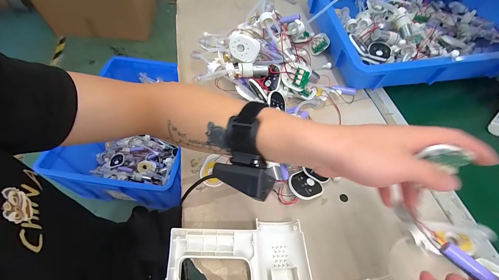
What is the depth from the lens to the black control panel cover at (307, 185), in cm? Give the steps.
Opposite edges: (290, 176), (319, 196)
Real span across the line of sight ≈ 5.7 cm
Span in pixels = √((319 - 290)² + (196 - 176)²) = 35 px
Focal length ≈ 230 px
Depth = focal length × real span / span in pixels = 230 × 5.7 / 35 = 37.5 cm
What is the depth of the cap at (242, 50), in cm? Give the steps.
Opposite edges: (228, 48), (260, 48)
Real span across the line of sight ≈ 6.2 cm
Span in pixels = 260 - 228 = 32 px
Depth = focal length × real span / span in pixels = 230 × 6.2 / 32 = 44.6 cm
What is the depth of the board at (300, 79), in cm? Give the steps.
Opposite edges: (304, 69), (297, 87)
Real span across the line of sight ≈ 3.8 cm
Span in pixels = √((304 - 297)² + (87 - 69)²) = 19 px
Depth = focal length × real span / span in pixels = 230 × 3.8 / 19 = 46.0 cm
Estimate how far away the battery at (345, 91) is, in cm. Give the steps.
Opposite edges: (331, 87), (355, 92)
Real span across the line of sight ≈ 5.3 cm
Span in pixels = √((355 - 331)² + (92 - 87)²) = 25 px
Depth = focal length × real span / span in pixels = 230 × 5.3 / 25 = 48.8 cm
